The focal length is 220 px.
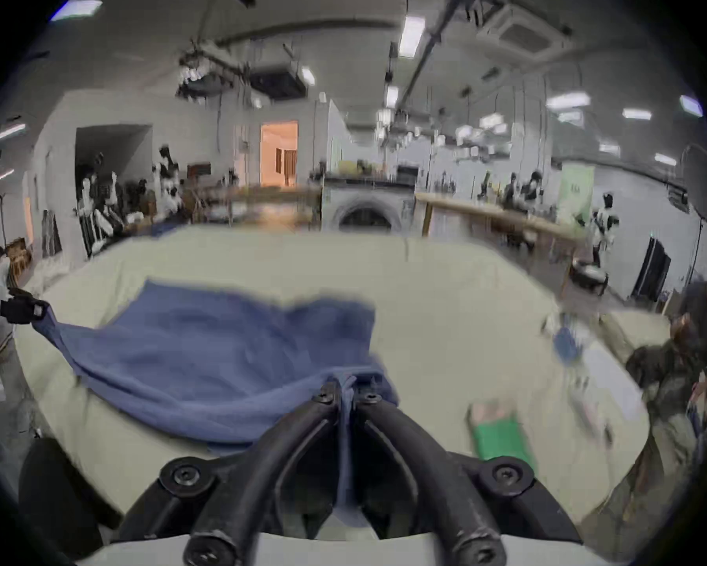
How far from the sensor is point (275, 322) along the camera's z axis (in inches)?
13.54

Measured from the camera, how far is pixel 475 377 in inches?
11.73

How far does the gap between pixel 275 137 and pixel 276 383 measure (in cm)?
675.0

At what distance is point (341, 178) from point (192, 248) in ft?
3.10

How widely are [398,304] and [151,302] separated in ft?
1.83

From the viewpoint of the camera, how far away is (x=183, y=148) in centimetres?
356.9

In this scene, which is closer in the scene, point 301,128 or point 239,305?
point 239,305

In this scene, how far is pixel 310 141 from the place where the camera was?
5221mm

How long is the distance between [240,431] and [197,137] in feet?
21.11

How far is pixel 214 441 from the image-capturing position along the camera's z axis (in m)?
0.13

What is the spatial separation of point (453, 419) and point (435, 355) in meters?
0.12

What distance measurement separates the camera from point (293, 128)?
16.489 ft

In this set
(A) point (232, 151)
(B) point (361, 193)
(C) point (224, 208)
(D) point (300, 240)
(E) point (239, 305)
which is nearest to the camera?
(E) point (239, 305)

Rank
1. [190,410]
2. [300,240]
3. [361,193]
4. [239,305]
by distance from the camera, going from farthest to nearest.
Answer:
[361,193] > [300,240] > [239,305] > [190,410]

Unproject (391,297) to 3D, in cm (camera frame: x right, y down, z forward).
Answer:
(8.4, 3.2, 49.7)

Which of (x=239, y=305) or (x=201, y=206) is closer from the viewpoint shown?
(x=239, y=305)

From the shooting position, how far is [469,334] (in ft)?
1.29

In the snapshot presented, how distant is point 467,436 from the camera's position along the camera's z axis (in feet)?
0.69

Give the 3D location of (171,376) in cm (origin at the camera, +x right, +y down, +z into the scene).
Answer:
(-25.3, 13.0, 22.4)

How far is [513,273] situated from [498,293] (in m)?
0.25

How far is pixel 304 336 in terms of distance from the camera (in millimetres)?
327

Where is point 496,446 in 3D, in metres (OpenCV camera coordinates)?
(0.176, 0.197, 0.188)
